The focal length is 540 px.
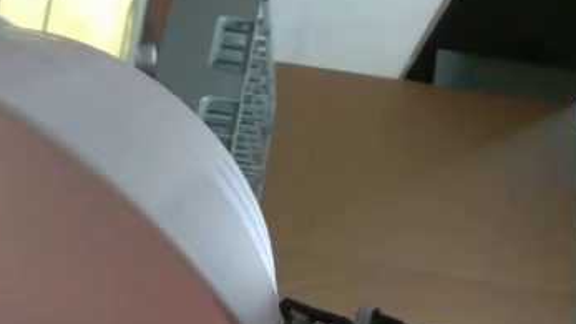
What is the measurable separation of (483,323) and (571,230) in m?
0.274

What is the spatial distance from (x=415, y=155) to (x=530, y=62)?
29.5 cm

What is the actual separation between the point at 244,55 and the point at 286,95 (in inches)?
24.33

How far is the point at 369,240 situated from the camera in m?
1.148

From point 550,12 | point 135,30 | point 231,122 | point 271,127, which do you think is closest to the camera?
point 135,30

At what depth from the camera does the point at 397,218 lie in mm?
1156

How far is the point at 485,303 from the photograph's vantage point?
112.3 centimetres

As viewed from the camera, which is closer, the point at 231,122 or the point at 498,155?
the point at 231,122

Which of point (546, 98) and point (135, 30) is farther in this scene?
point (546, 98)

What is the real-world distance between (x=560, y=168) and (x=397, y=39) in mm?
472

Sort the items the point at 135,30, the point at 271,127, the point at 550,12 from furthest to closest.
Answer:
the point at 271,127 > the point at 550,12 > the point at 135,30

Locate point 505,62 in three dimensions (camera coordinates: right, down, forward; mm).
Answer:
(446, -205, 1119)

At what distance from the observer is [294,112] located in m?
1.201

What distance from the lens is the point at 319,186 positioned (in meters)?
1.170

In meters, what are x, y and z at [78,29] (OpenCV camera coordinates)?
(-0.144, -0.091, 0.363)

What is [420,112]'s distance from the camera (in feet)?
3.939

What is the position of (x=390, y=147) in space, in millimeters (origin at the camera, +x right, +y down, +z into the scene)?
(223, -32, 1186)

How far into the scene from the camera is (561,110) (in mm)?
1199

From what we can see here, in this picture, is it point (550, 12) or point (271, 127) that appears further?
point (271, 127)

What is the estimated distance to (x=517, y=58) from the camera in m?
1.100

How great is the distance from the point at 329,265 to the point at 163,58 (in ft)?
2.232

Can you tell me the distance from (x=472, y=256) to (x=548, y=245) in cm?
16.3

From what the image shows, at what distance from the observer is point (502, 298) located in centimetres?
112.5
